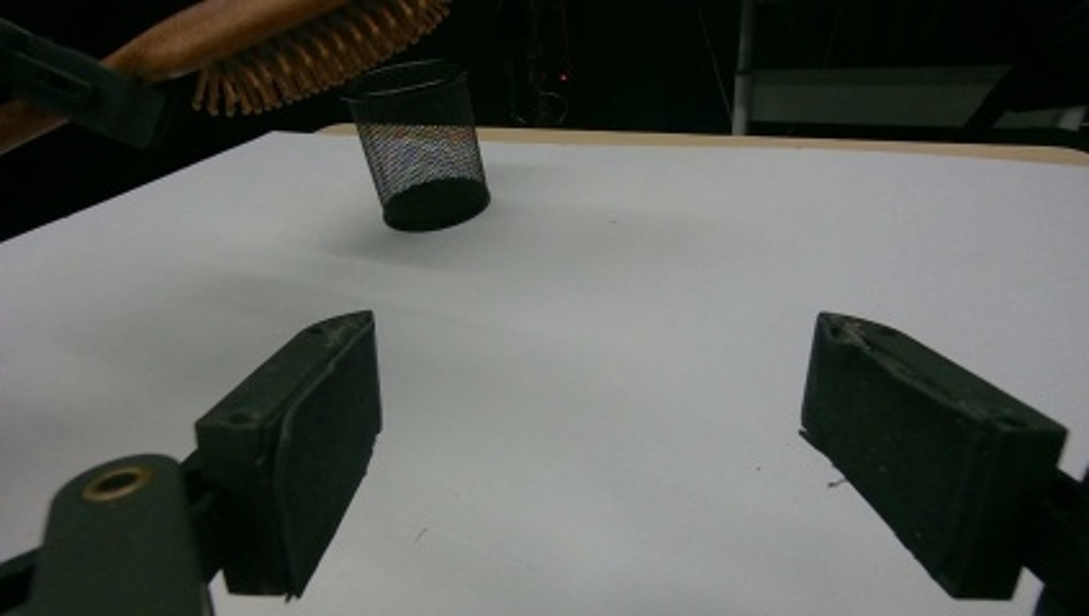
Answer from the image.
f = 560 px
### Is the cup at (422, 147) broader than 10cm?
No.

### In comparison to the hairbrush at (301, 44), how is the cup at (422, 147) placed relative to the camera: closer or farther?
farther

